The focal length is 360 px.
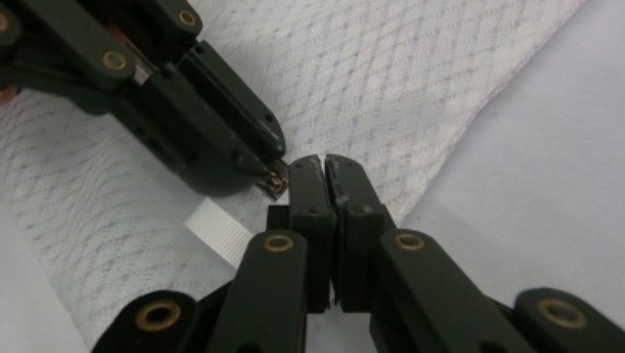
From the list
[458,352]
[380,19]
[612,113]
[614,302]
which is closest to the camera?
[458,352]

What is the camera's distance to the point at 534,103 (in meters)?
0.12

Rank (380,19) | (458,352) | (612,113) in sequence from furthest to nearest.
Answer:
(380,19)
(612,113)
(458,352)

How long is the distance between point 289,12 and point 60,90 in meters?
0.10

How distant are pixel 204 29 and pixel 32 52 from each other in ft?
0.28

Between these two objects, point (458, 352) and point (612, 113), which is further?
point (612, 113)

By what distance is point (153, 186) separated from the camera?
0.418 ft

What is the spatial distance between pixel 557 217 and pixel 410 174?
0.138 feet

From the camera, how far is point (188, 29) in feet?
0.35

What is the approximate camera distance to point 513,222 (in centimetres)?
10.5

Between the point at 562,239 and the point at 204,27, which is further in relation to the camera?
the point at 204,27

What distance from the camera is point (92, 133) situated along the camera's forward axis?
0.460 feet

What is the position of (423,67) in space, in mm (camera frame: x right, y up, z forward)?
(39, 39, 128)

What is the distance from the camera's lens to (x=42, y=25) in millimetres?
77

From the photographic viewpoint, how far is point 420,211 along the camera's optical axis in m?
0.11

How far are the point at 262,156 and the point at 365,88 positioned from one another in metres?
0.04

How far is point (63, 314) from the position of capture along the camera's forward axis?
115 mm

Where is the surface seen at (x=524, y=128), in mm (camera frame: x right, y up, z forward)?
(67, 15, 116)

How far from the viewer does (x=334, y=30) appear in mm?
141

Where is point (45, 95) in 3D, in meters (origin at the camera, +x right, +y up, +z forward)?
(-0.112, 0.034, 0.146)

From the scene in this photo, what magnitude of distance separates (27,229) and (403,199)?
0.14 metres

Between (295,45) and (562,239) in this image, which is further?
(295,45)

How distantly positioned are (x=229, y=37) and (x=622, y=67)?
0.460 feet
